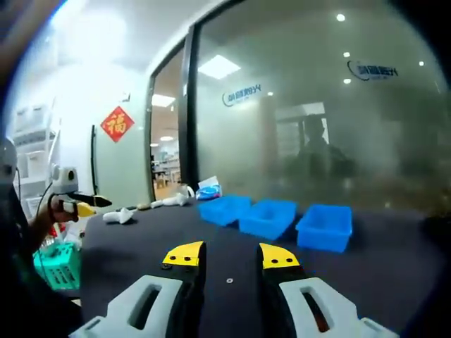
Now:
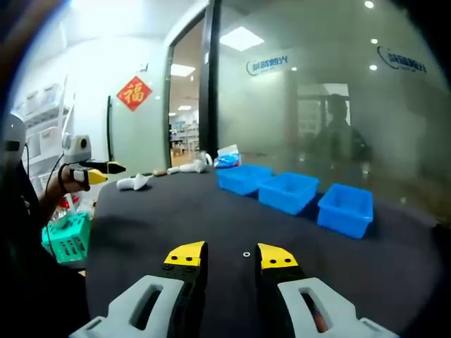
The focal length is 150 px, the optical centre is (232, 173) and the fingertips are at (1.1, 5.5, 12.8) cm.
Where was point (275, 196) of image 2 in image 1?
[255, 224]
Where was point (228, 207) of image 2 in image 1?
[211, 237]
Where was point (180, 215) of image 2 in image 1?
[165, 246]
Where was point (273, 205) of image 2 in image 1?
[253, 233]
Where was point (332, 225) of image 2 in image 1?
[312, 245]
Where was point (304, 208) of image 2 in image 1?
[283, 232]
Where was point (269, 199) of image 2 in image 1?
[249, 228]
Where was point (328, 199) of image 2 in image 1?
[306, 221]
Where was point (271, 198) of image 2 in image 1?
[251, 227]
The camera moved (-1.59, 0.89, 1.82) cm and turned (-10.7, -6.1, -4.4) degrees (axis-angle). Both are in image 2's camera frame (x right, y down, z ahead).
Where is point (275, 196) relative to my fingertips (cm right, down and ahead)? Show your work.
In image 1: (255, 224)
Lens distortion: small
Corrected for the turn = (255, 224) rotated by (10.7, 6.1, 4.4) degrees = (267, 197)
Shift in x = 267 − 275 = -8 px, too small to triangulate
Estimated depth ≈ 33.3 cm
Right of the camera ≈ 9.9 cm
Down from the camera ≈ 5.2 cm
From the fingertips = (right, down, depth) − fingertips = (9.9, 5.2, 33.3) − (1.1, 5.5, 12.8) = (8.8, -0.3, 20.5) cm
Between the fingers? no
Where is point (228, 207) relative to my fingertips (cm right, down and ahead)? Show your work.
In image 1: (211, 237)
Lens distortion: small
Corrected for the turn = (211, 237) rotated by (10.7, 6.1, 4.4) degrees = (224, 204)
Shift in x = 224 − 228 = -4 px, too small to triangulate
Estimated depth ≈ 35.8 cm
Right of the camera ≈ -1.0 cm
Down from the camera ≈ 8.3 cm
From the fingertips = (right, down, depth) − fingertips = (-1.0, 8.3, 35.8) − (1.1, 5.5, 12.8) = (-2.1, 2.8, 23.0) cm
Between the fingers? no
